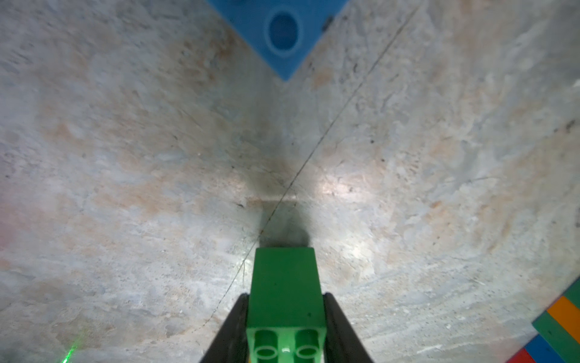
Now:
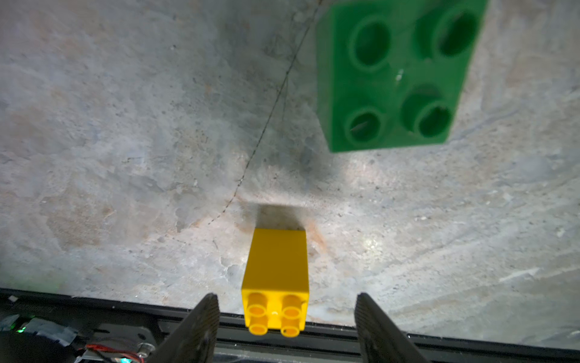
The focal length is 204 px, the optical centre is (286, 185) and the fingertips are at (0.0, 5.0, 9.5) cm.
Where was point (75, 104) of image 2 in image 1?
[89, 276]
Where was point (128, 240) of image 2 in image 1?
[125, 344]
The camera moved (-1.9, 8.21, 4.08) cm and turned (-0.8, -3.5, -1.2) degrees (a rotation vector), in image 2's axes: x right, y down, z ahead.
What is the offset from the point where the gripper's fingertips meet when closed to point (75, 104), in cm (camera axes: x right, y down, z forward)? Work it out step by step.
In image 1: (89, 276)
Lens distortion: small
Without the rotation = (89, 276) rotated by (0.8, 3.5, 1.2) degrees = (111, 264)
Shift in y = 264 - 104 = 160 px
Pixels from centre = 264 - 185 = 79 px
Depth = (focal length · move down - pixels from centre · move ahead) / shift = (204 · 8.21 - 79 · 4.08) / 160 = (1674.84 - 322.32) / 160 = 1352.52 / 160 = 8.5 cm
Right of the camera ≈ -8.9 cm
Down from the camera ≈ -3.2 cm
From the fingertips = (right, down, depth) - fingertips = (-8.9, -3.2, 8.5) - (0.0, 5.0, 9.5) = (-8.9, -8.2, -1.0) cm
Between the fingers? no
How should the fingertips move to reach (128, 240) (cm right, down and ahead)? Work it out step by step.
In image 1: (125, 344)
Lens distortion: small, but non-square pixels can throw off triangulation
Depth by eye ≈ 13.4 cm
Right of the camera ≈ -10.4 cm
Down from the camera ≈ 3.4 cm
From the fingertips = (right, down, depth) - fingertips = (-10.4, 3.4, 13.4) - (0.0, 5.0, 9.5) = (-10.4, -1.6, 3.9) cm
Between the fingers? no
